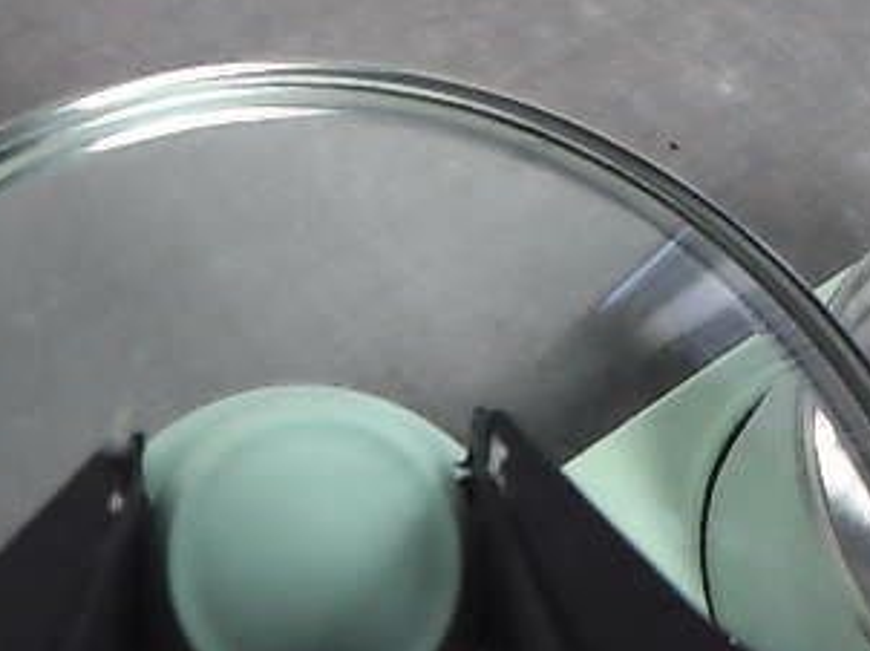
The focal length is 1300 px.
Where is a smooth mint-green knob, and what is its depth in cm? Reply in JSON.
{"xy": [309, 540], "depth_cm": 10.5}
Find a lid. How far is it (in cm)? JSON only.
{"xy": [162, 246], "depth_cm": 46.4}
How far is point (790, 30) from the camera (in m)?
0.547
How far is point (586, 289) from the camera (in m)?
0.456
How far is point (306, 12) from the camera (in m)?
0.549
